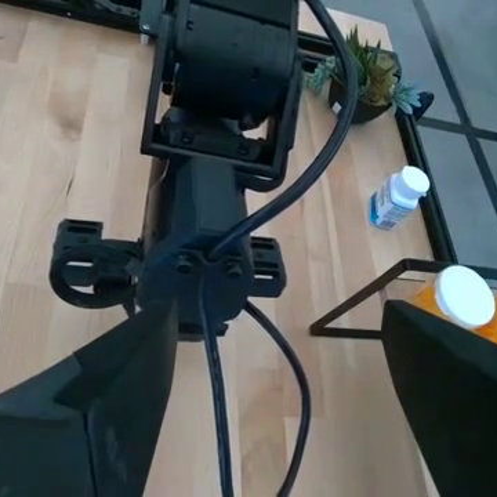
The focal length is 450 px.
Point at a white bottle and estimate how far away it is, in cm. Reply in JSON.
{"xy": [405, 188], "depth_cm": 55.7}
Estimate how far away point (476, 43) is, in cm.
283.1
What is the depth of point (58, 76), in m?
0.581
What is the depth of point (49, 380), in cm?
6.6
